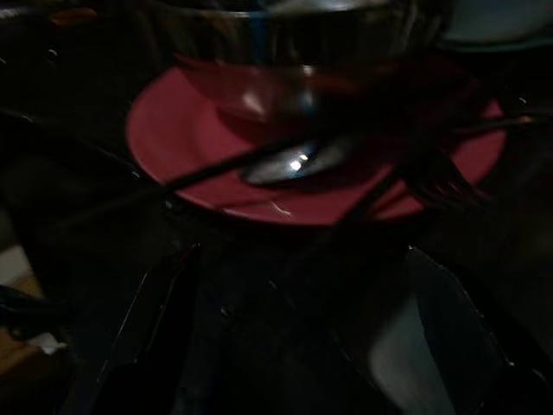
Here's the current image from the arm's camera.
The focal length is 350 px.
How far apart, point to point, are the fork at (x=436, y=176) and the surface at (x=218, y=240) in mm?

Roughly 102 millimetres.

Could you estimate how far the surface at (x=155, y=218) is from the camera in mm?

Roughly 167 millimetres.

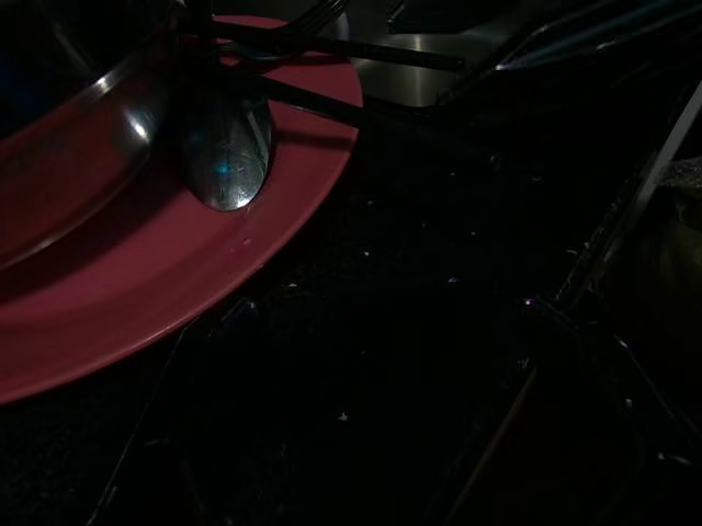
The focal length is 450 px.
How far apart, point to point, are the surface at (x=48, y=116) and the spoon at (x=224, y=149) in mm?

Roughly 65 millimetres.

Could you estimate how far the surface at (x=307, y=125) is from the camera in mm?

Roughly 167 millimetres.

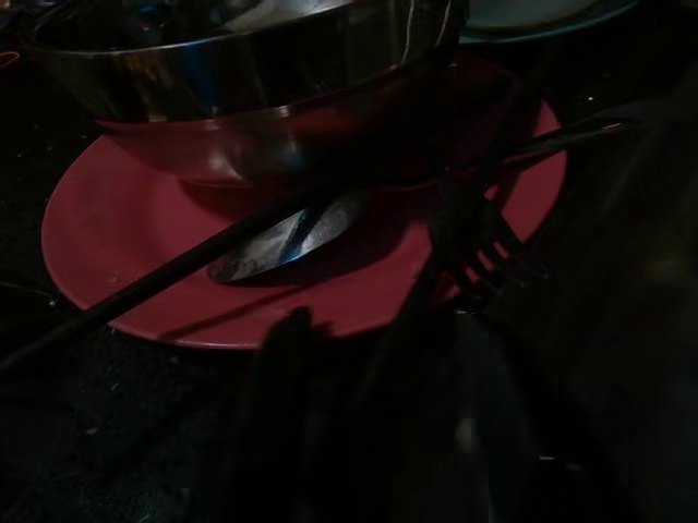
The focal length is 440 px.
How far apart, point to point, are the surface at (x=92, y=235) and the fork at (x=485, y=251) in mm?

Roughly 146 millimetres.

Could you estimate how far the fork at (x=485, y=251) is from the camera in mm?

Roughly 128 millimetres.

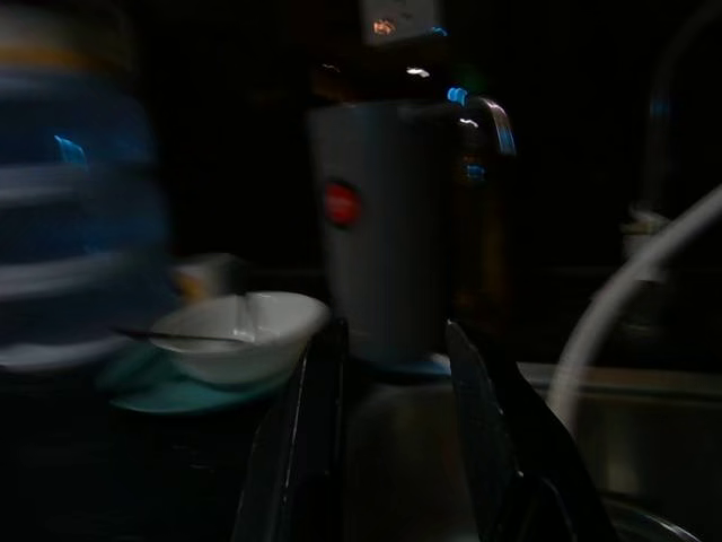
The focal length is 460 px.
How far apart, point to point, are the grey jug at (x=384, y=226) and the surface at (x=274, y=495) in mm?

Roughly 362 millimetres.

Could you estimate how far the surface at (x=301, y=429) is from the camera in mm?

Roughly 71 millimetres.

